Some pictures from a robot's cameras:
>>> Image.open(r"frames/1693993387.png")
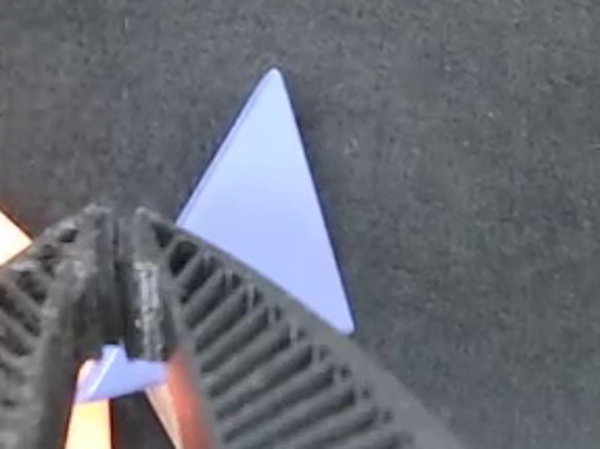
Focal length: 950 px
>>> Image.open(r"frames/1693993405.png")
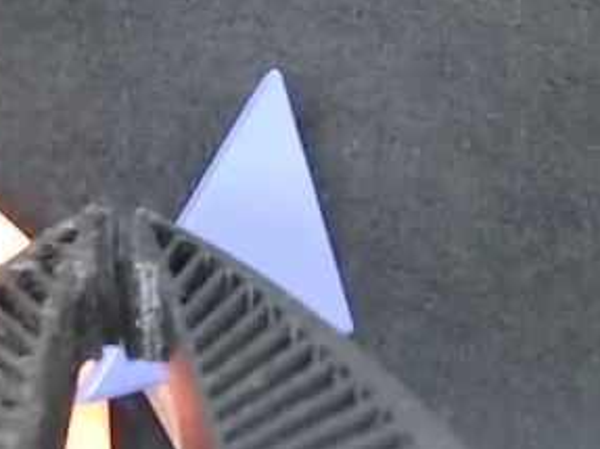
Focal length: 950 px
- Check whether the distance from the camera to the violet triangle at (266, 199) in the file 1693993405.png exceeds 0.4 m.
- no
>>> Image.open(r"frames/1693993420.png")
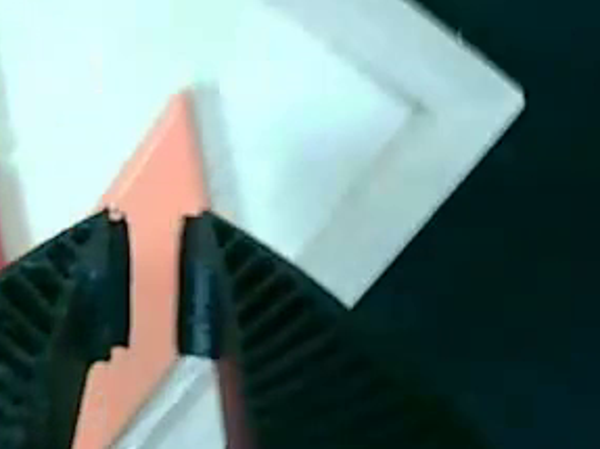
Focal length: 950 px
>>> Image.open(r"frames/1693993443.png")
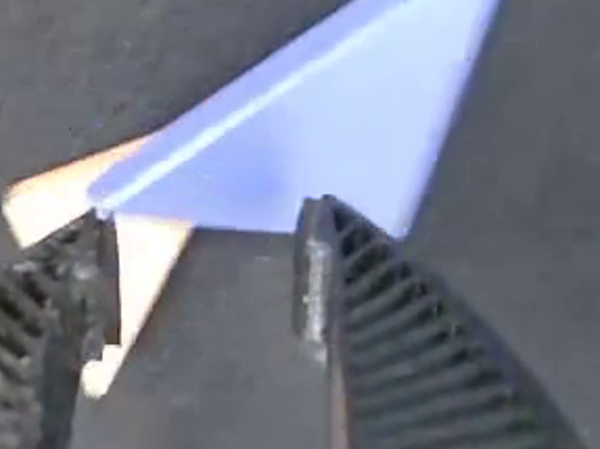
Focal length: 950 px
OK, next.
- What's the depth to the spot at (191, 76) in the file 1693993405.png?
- Roughly 0.178 m.
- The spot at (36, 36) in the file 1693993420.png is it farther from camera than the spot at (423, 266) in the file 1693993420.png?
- no
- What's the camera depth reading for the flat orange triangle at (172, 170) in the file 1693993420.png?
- About 0.155 m from the camera.
